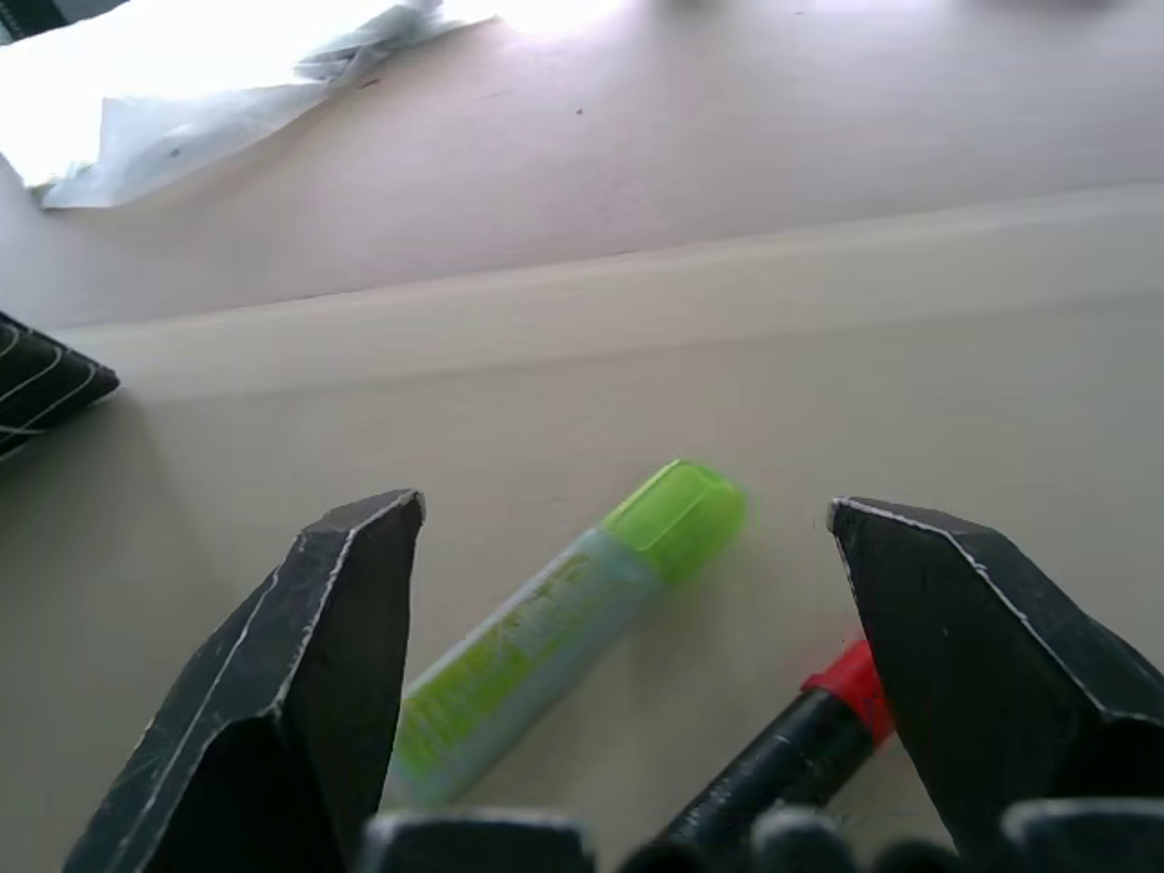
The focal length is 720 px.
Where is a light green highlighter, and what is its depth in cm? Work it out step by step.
Pixel: (475, 701)
Edge pixels: (514, 595), (584, 669)
Size in pixels = sqrt((584 - 514)**2 + (669 - 595)**2) = 102 px
Physical size ~ 2.2 cm
Distance from the camera = focal length * physical size / size in pixels = 720 * 2.2 / 102 = 15.5 cm
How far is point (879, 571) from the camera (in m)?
0.090
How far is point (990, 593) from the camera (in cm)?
6.8
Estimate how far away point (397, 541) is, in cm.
8.9
